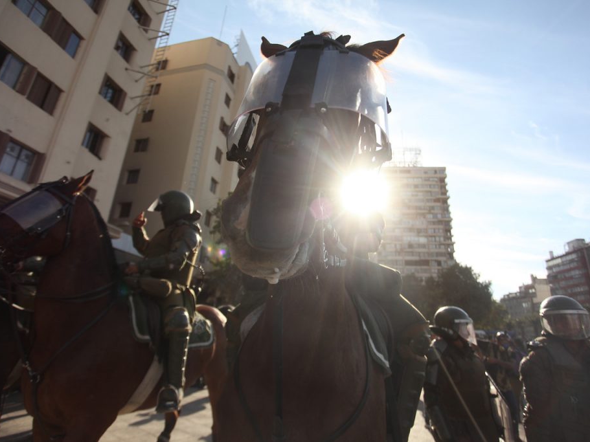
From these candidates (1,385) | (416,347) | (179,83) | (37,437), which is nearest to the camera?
(416,347)

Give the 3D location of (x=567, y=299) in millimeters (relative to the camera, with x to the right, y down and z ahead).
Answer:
(3801, 1093, 4255)

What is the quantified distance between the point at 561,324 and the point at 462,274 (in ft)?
119

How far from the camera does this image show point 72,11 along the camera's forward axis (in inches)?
516

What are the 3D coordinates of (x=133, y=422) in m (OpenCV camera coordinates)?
(-3.24, 4.04, 6.05)

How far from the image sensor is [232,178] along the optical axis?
2639 cm

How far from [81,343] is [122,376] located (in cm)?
52

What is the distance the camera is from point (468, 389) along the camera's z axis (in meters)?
4.47

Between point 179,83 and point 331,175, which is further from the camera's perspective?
point 179,83

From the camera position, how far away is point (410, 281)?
134 ft

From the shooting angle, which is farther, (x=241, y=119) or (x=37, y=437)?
(x=37, y=437)

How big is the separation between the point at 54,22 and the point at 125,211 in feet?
39.5

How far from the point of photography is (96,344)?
3040 mm

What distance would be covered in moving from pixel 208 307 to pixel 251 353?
4234mm

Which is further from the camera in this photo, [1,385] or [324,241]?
[1,385]

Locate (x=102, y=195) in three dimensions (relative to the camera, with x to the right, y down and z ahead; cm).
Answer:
(-929, -123, 1453)

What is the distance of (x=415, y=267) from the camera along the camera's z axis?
8002 centimetres

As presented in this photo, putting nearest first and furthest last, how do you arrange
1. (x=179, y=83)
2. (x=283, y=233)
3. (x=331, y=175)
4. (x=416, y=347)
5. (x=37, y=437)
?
(x=283, y=233) < (x=331, y=175) < (x=416, y=347) < (x=37, y=437) < (x=179, y=83)

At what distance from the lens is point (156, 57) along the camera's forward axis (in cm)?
2282

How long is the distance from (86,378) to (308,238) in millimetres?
3004

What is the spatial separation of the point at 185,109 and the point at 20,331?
23.4 metres

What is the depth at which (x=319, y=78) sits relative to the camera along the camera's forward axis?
4.86 ft

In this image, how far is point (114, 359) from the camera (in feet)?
10.1
